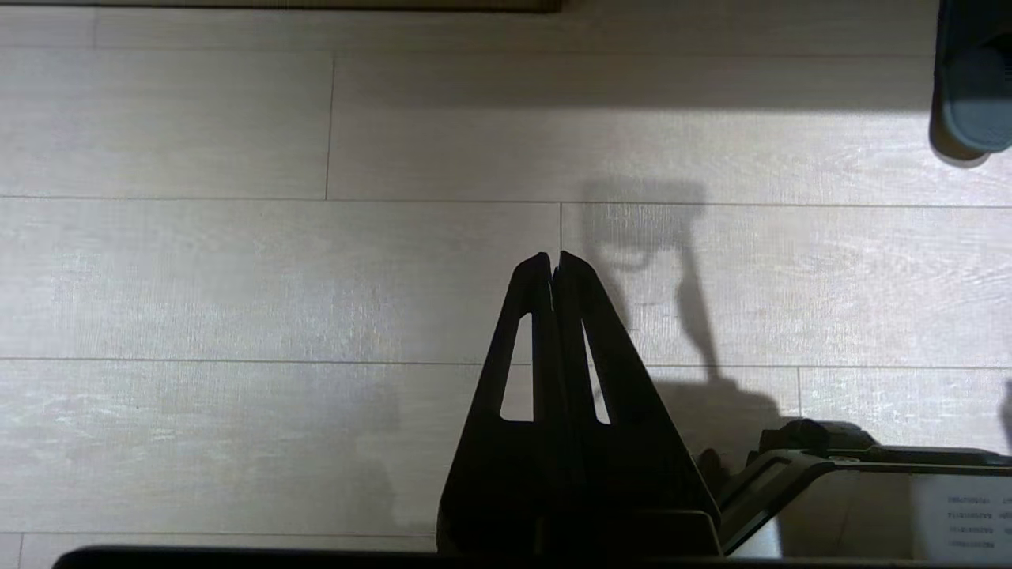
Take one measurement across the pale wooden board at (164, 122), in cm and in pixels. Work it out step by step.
Real size: about 18.8 cm
Opposite edges: (163, 197), (165, 51)
Size in the image = sqrt((165 - 163)^2 + (197 - 51)^2) = 146 px
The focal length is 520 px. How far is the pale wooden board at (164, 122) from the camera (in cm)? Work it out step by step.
Depth = focal length * real size / size in the image = 520 * 18.8 / 146 = 67.0 cm
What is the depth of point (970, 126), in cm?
60.4
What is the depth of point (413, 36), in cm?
64.7
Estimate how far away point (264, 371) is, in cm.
60.6
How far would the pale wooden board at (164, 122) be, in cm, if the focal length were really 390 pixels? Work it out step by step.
Depth = focal length * real size / size in the image = 390 * 18.8 / 146 = 50.2 cm
